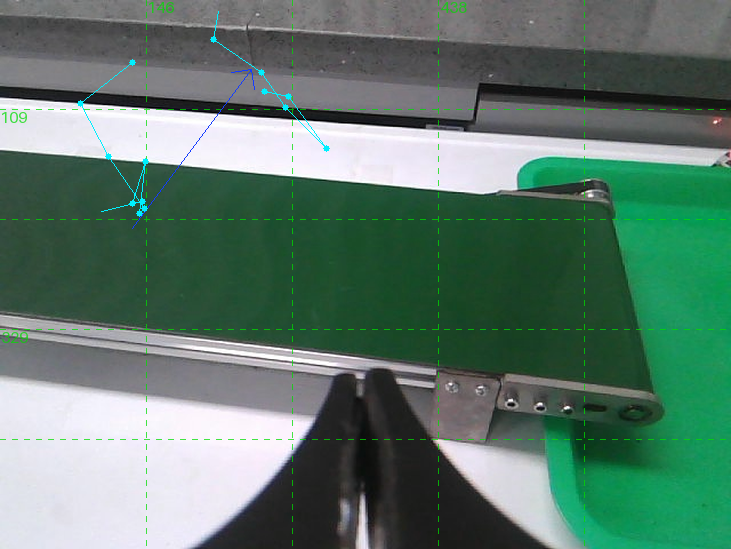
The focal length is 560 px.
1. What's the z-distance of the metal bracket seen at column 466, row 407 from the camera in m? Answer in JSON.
{"result_m": 0.309}
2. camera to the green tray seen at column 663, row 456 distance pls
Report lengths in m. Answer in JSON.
{"result_m": 0.329}
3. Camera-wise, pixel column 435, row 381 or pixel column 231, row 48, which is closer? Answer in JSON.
{"result": "pixel column 435, row 381"}
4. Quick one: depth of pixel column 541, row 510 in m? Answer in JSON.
{"result_m": 0.311}
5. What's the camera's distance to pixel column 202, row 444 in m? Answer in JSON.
{"result_m": 0.338}
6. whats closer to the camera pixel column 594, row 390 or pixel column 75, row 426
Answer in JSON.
{"result": "pixel column 594, row 390"}
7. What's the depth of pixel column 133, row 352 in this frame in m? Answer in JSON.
{"result_m": 0.326}
